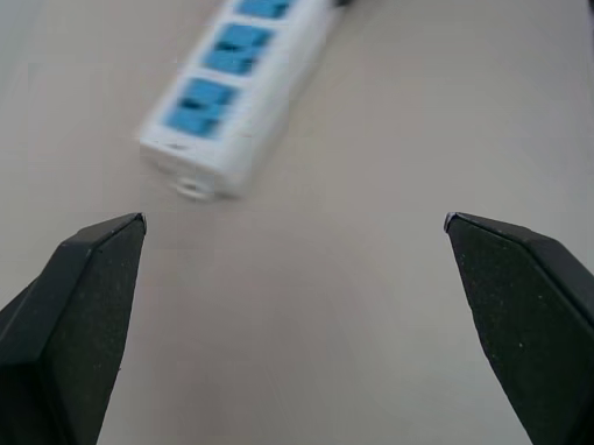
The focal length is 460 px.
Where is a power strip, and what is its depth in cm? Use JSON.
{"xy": [221, 114], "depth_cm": 22.8}
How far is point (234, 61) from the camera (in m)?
0.24
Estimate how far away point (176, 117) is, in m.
0.23
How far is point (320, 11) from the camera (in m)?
0.26
